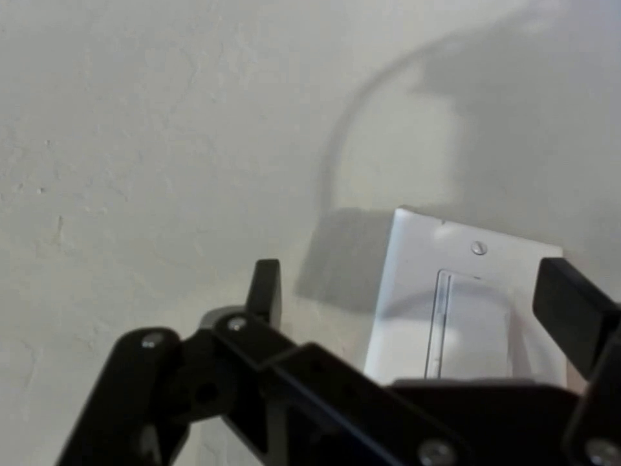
Is the point at <40, 103> nearer than 6.7 in to the camera or not?
(1) Yes
(2) No

2

Tell me the distance from the viewpoint to the point at <579, 288>.
(1) 2 in
(2) 1 in
(3) 11 in
(4) 5 in

4

Is the point at <519, 57> more than 25 in from where the picture was taken?
(1) No
(2) Yes

1

Which has the larger distance to the camera, the white light switch at <468, 308> or the wall at <132, 161>?
(1) the white light switch
(2) the wall

2

Of the point at <207, 67> and the point at <522, 279>, which one is farther from the camera?
(1) the point at <522, 279>
(2) the point at <207, 67>

2

